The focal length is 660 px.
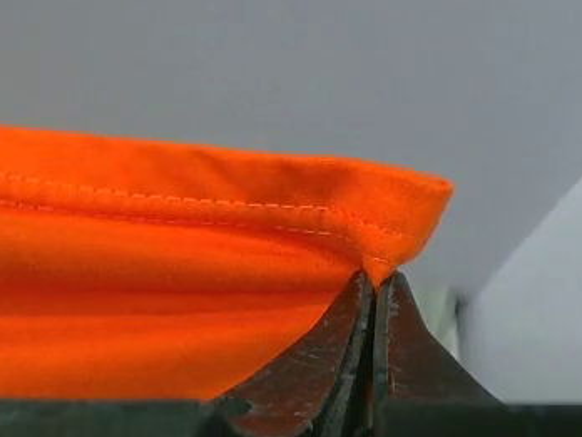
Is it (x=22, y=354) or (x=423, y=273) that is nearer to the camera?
(x=22, y=354)

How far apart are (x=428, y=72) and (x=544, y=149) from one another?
0.413 feet

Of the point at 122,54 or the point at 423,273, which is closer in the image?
the point at 122,54

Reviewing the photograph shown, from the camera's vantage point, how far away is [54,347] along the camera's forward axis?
16.9 centimetres

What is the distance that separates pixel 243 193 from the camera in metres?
0.147

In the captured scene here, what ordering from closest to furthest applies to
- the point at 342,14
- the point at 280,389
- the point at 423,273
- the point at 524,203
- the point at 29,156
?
the point at 280,389 → the point at 29,156 → the point at 342,14 → the point at 524,203 → the point at 423,273

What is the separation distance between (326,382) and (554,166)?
0.499m

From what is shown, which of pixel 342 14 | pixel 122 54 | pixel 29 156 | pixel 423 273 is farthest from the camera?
pixel 423 273

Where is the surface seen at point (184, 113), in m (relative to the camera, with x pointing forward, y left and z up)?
(0.532, 0.081, 0.083)

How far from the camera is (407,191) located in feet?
0.454

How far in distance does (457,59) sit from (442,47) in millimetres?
15

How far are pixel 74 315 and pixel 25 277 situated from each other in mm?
14

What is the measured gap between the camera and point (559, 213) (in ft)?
1.810

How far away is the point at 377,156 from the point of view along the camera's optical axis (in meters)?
0.547

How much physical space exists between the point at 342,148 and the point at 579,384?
264 mm

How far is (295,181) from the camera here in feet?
0.470

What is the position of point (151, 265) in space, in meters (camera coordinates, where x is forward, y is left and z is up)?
(0.154, 0.031, -0.010)

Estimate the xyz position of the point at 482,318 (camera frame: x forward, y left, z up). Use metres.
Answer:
(0.651, -0.195, -0.102)

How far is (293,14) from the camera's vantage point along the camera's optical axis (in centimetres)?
44.7

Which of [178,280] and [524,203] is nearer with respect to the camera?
[178,280]

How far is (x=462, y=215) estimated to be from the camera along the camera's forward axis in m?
0.594

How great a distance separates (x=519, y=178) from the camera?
547 millimetres

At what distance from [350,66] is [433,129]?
9.0 centimetres
